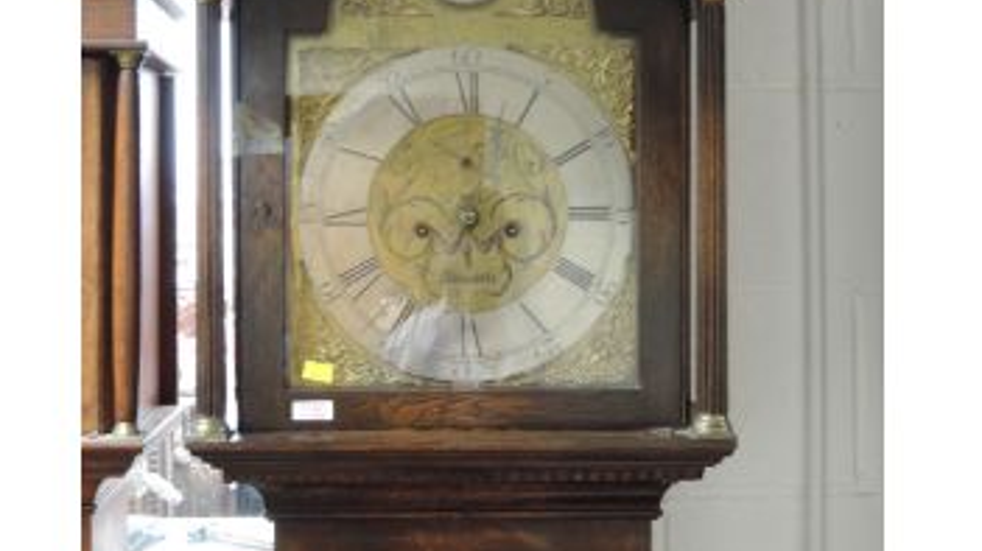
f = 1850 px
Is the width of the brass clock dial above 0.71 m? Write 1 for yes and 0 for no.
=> 0
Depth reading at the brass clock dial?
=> 1.64 m.
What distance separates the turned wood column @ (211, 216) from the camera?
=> 1.61 m.
